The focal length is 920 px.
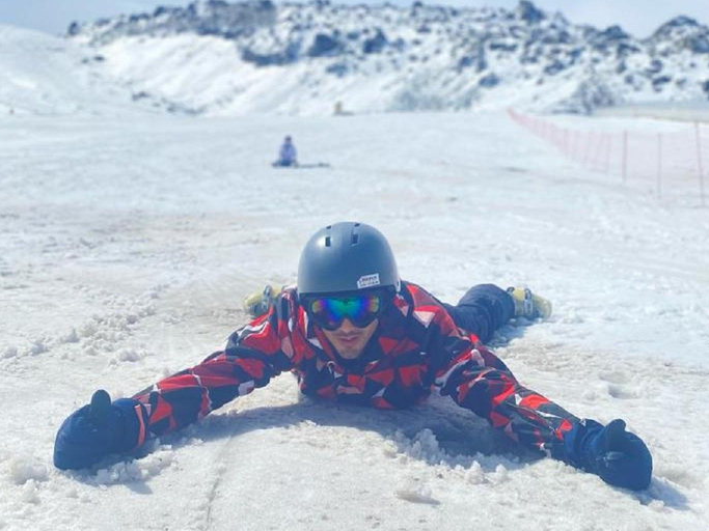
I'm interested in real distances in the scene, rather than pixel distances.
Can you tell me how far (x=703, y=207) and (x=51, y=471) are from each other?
38.9 feet

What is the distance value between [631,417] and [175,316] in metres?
3.24

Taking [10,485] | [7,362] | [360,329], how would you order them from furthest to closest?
[7,362] > [360,329] > [10,485]

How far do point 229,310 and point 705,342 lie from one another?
3.21 m

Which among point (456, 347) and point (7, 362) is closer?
point (456, 347)

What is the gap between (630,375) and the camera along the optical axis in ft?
16.4

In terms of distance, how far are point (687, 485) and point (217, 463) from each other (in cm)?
182

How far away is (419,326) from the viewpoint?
416 centimetres

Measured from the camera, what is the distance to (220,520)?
10.3 ft

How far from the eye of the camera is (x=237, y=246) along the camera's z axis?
30.5ft

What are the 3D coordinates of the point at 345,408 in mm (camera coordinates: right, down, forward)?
(-44, 677, 4344)

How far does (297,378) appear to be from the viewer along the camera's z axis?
4550 mm

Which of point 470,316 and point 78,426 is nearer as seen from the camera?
point 78,426

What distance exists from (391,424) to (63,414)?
4.89 ft

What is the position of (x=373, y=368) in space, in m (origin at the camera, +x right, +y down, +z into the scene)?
(0.09, 0.47, 4.21)

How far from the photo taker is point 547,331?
19.6 feet

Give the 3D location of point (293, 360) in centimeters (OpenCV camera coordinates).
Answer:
(-28, 44, 427)

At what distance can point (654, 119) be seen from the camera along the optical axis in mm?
39674

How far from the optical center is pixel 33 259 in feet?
26.5

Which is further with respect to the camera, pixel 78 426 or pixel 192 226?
pixel 192 226

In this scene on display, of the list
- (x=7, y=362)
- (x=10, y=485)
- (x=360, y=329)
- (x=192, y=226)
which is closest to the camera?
(x=10, y=485)

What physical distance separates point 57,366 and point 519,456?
2585 millimetres

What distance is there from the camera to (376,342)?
411 centimetres
